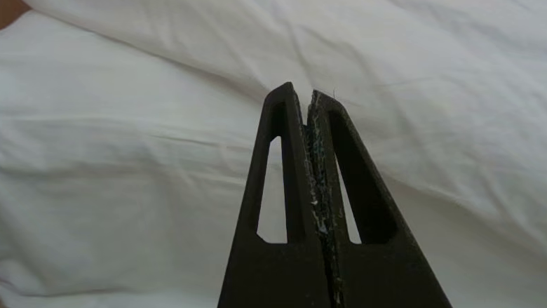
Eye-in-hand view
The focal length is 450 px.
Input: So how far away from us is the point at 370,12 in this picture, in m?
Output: 0.401
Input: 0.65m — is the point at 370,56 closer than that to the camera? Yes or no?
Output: Yes.
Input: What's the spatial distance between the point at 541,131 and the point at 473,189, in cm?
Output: 6.7
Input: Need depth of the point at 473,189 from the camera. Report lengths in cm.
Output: 36.3
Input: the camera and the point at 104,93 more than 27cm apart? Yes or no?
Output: Yes.
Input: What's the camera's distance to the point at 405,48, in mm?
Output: 376
